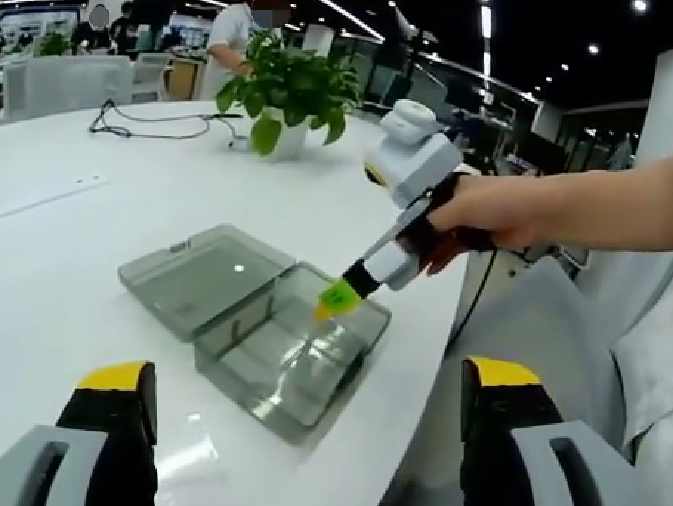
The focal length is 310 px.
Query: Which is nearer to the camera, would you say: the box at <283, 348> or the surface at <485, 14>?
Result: the box at <283, 348>
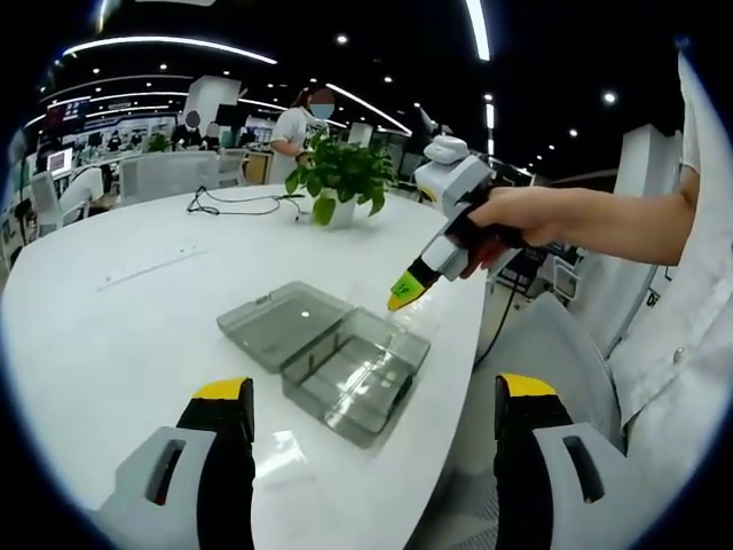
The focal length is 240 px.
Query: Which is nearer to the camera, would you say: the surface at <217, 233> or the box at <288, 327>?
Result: the box at <288, 327>
